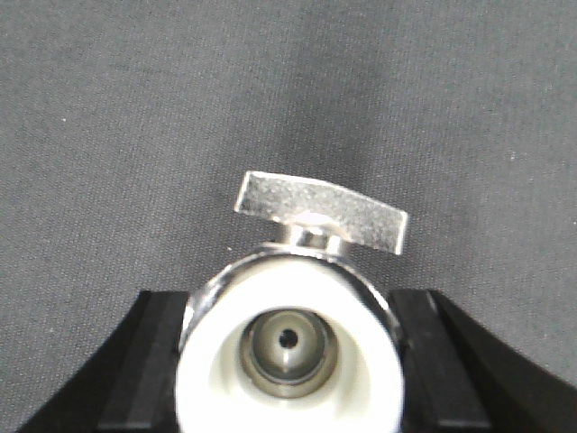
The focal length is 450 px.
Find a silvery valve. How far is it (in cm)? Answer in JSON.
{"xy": [287, 340], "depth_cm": 11.8}
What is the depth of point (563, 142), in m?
0.27
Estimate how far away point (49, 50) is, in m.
0.28
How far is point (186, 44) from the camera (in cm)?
28.3
